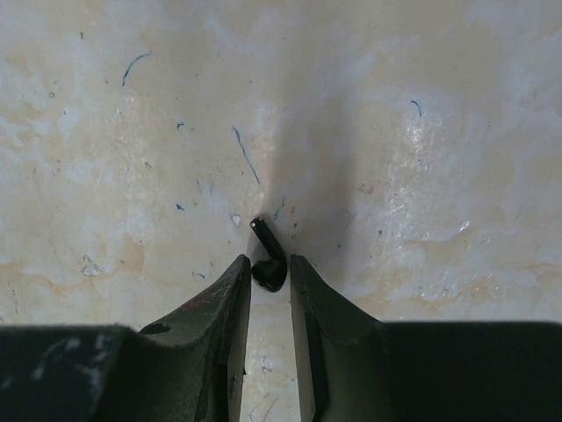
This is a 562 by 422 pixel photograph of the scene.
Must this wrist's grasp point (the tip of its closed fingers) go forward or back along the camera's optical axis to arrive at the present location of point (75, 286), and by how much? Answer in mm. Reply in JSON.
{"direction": "forward", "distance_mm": 27}

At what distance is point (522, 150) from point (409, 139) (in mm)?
39

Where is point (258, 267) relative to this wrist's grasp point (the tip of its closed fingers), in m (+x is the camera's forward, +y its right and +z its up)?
(0.004, -0.006, -0.004)

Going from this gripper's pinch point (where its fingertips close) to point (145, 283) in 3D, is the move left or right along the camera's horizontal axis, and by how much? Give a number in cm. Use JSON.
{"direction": "left", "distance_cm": 6.3}

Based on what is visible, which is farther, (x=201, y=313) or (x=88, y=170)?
(x=88, y=170)

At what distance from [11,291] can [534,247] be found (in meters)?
0.252

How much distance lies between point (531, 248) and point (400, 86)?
0.269 feet

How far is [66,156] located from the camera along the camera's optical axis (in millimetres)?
150

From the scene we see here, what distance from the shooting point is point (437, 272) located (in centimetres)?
14.3

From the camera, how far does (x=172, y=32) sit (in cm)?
12.6

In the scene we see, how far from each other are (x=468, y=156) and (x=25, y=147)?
185 mm

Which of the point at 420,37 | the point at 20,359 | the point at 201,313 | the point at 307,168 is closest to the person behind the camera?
the point at 20,359

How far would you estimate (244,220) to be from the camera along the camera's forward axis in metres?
0.148

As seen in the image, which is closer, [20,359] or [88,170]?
[20,359]

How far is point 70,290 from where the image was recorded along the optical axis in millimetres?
178

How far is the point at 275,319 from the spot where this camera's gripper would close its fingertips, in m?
0.034

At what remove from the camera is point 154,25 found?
0.413ft

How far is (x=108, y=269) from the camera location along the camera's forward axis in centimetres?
16.9

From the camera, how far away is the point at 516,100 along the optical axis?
0.116 m

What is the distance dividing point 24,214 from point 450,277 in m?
0.198

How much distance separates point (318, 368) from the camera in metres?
0.077

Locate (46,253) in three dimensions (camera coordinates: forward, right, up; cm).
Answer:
(17.2, -11.8, -2.0)

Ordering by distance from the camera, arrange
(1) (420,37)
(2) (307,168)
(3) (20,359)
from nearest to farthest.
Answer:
(3) (20,359), (1) (420,37), (2) (307,168)

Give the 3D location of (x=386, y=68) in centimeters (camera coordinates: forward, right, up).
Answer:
(11.9, 3.7, 5.1)

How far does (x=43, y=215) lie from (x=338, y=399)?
0.165m

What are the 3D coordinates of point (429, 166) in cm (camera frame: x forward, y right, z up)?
(12.9, 5.6, 1.8)
